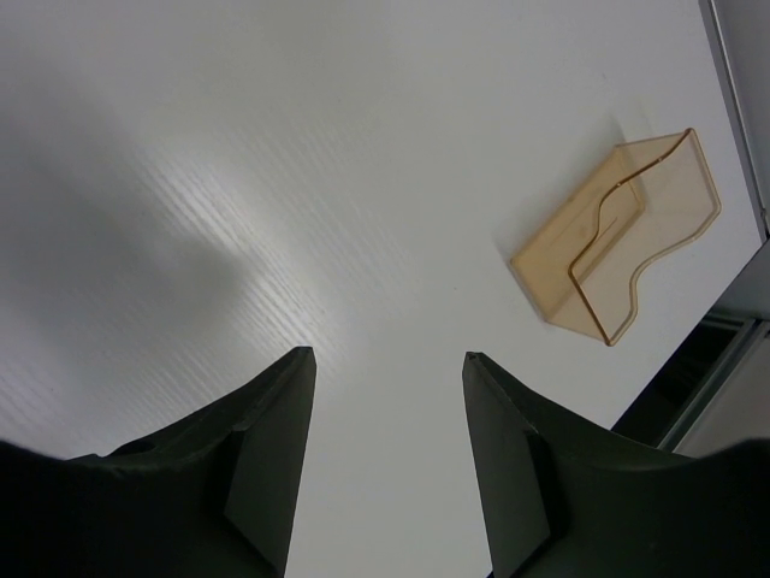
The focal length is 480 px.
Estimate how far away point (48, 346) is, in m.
0.24
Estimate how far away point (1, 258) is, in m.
0.23
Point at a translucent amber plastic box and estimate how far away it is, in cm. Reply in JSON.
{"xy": [647, 201], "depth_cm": 43.5}
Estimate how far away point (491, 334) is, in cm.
37.4
